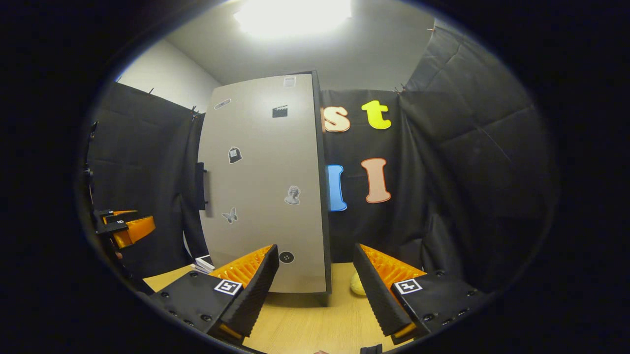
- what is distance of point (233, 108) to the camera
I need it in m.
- 0.367 metres
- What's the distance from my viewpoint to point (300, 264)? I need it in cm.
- 36.5 centimetres
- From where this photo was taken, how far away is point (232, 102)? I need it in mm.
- 367 millimetres
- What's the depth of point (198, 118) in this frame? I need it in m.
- 0.991 metres
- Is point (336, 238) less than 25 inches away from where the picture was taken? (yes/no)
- No
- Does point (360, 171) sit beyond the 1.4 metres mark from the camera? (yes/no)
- No
